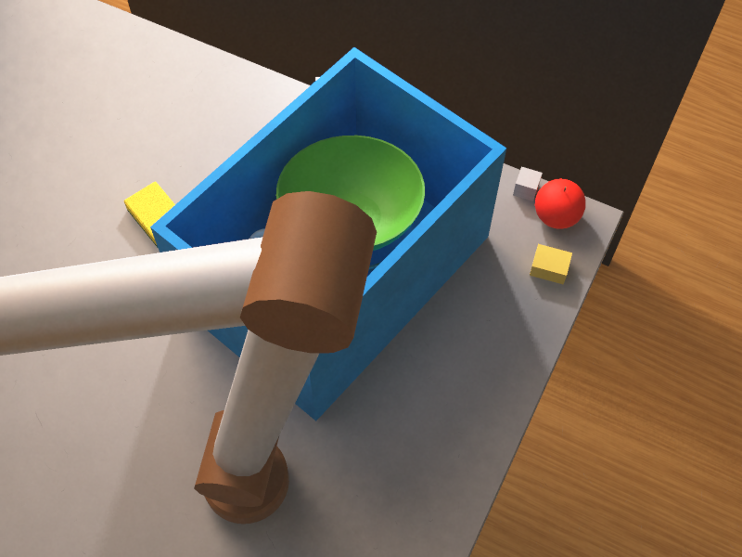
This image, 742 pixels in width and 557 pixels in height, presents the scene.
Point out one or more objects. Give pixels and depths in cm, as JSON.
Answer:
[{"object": "bowl", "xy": [361, 180], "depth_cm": 136.6}]

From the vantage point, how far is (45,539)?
1.235 metres

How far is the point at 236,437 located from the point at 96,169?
653 mm

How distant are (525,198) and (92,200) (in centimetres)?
65.5

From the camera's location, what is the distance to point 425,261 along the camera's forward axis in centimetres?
127.0

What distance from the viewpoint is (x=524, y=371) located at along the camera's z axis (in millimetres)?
1346

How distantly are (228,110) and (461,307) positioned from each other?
502 millimetres

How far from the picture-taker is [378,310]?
4.061 feet

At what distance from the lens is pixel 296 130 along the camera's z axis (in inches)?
51.98

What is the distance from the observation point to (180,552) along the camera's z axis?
122.7 cm

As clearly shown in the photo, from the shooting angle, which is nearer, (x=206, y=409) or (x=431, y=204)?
(x=206, y=409)

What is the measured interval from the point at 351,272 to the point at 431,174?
72.3cm

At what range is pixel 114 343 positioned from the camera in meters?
1.365

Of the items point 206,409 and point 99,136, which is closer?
point 206,409

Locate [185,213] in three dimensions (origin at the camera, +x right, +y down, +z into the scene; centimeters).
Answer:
(-23.1, -8.0, 122.2)

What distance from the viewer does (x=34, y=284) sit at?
2.553 feet

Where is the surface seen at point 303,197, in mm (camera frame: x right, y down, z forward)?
(-49, -60, 720)

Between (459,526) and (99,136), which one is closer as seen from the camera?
(459,526)
